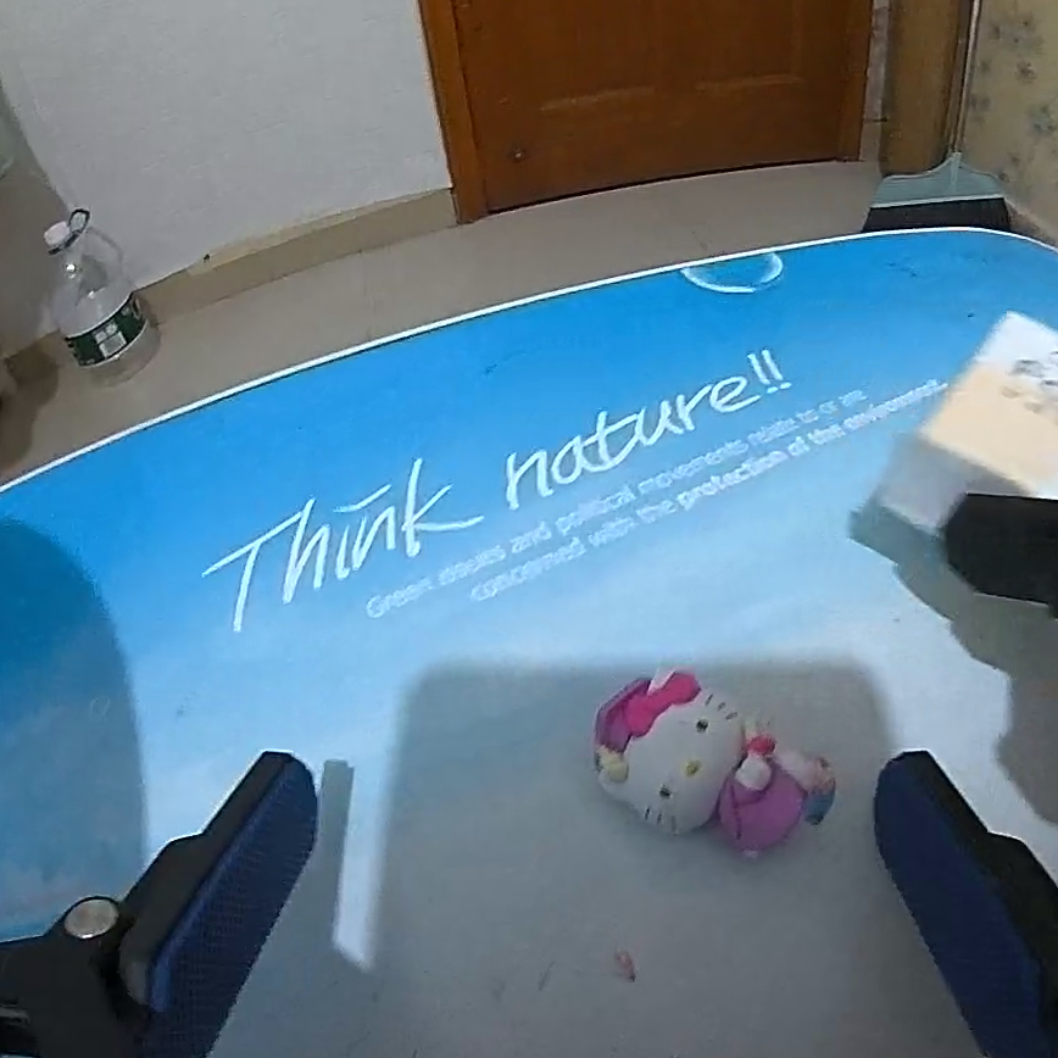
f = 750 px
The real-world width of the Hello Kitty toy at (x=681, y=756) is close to 22 millimetres.
